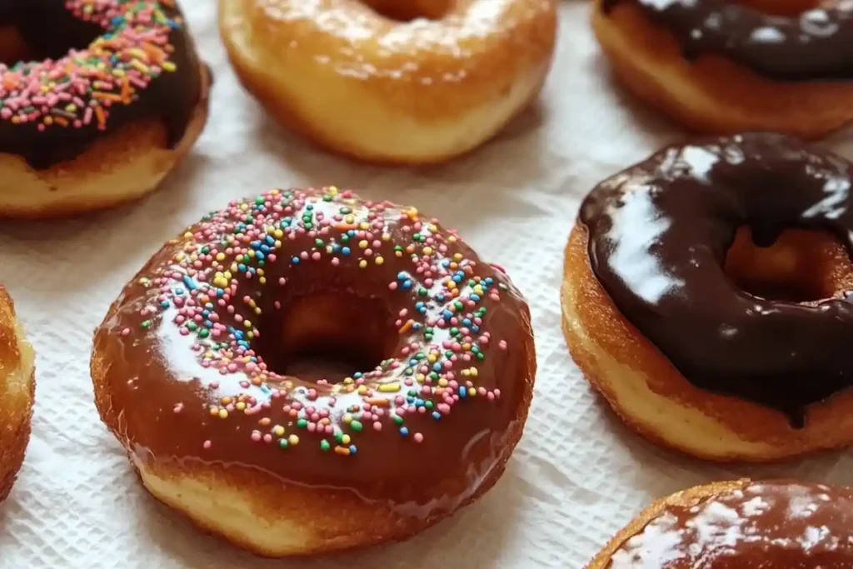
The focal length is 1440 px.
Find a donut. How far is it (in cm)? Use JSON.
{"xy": [313, 420], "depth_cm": 27.4}
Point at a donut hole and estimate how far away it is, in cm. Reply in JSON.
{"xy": [326, 336], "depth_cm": 31.2}
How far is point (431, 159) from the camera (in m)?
0.356
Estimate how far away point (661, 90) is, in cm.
37.0
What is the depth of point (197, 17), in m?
0.398
